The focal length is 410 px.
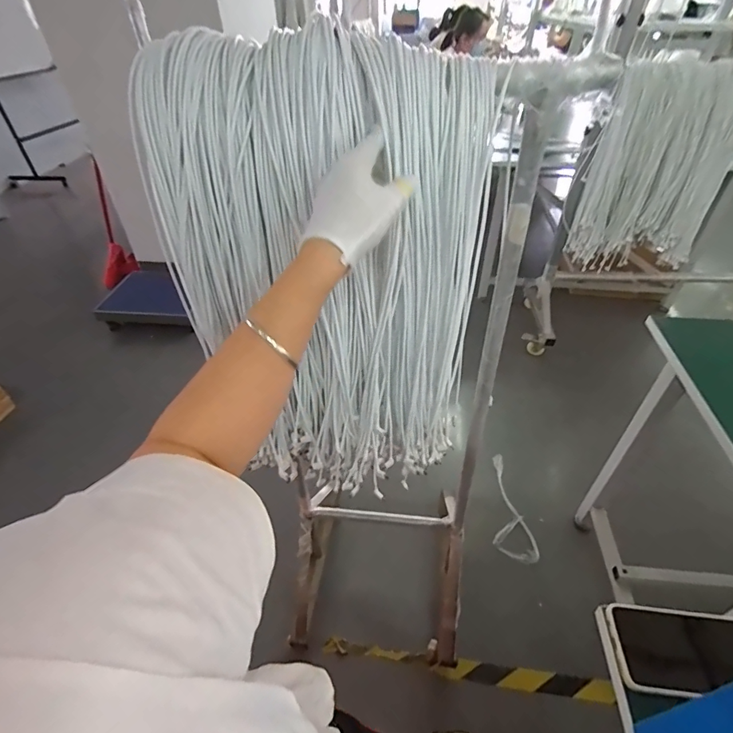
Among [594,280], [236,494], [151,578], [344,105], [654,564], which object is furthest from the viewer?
[594,280]

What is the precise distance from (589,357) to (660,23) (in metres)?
1.231

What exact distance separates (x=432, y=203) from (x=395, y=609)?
1077mm

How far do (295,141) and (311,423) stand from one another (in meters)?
0.401

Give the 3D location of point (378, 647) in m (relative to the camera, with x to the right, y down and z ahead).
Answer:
(0.031, 0.737, 1.087)

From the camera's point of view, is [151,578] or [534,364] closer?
[151,578]

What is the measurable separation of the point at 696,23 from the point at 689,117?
39.8cm

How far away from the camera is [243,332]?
1.114 ft

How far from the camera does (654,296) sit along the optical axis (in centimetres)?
204.0

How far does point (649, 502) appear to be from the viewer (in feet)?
3.534

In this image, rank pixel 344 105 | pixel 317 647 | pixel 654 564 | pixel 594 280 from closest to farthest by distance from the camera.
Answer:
pixel 344 105 → pixel 654 564 → pixel 317 647 → pixel 594 280

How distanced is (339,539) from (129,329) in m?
1.584

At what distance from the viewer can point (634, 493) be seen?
111.5 cm

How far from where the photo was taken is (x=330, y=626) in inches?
45.09

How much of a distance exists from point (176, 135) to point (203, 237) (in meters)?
0.100

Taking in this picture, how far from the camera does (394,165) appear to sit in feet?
1.320

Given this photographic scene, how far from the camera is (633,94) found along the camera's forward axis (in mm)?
1306

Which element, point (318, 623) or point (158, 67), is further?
point (318, 623)

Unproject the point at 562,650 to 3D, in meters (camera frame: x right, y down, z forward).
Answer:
(0.502, 0.728, 1.063)

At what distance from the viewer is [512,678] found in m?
1.016

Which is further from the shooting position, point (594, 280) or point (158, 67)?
point (594, 280)

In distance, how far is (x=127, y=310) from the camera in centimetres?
207.9

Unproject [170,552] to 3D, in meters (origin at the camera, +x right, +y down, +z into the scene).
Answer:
(-0.094, 0.089, 0.198)
